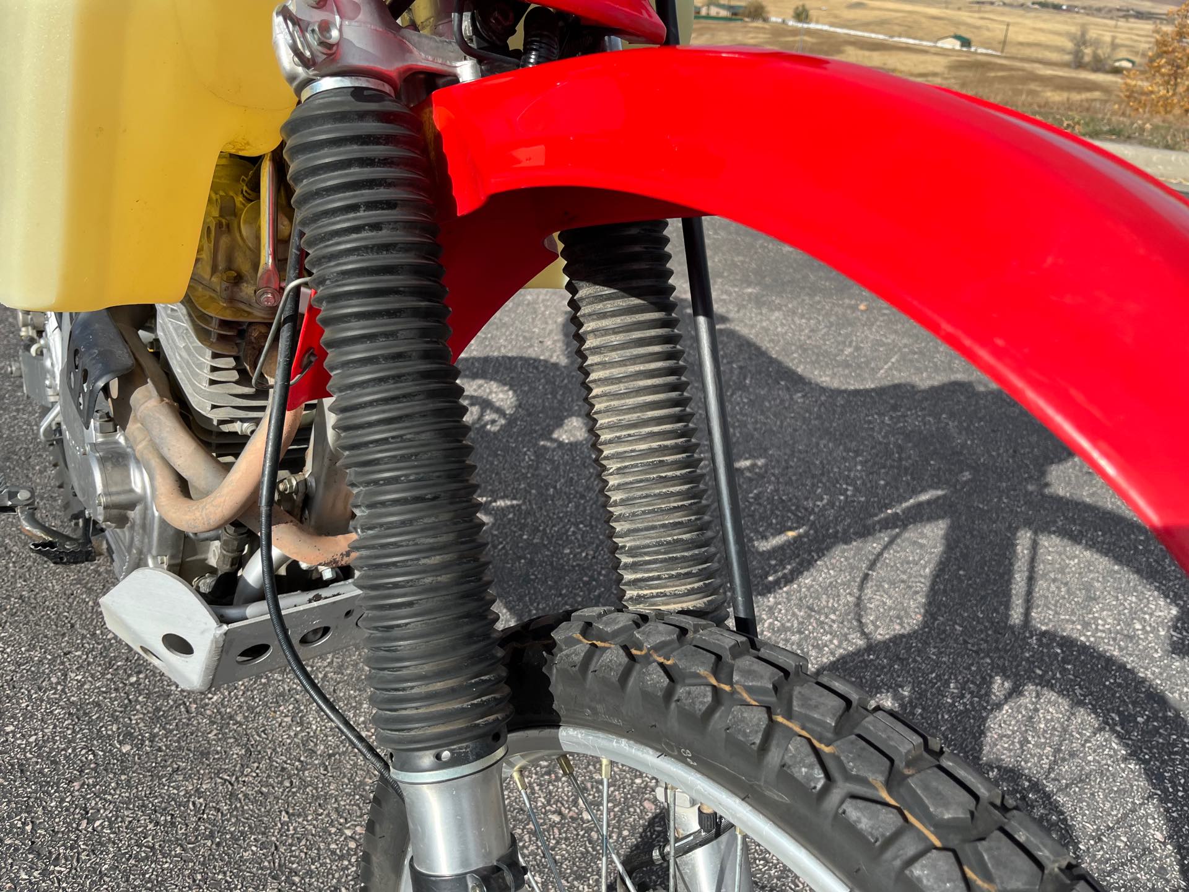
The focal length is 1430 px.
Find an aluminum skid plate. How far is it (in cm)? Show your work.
Position in the image: (220, 641)
Edges: (104, 620), (363, 637)
Span in pixels = sqrt((363 - 104)^2 + (637 - 620)^2) = 260 px
Actual span: about 22.0 cm
Depth = focal length * actual span / span in pixels = 1430 * 22.0 / 260 = 121.0 cm
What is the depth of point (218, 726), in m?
1.492
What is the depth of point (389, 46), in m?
0.853
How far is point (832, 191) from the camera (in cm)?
71.4
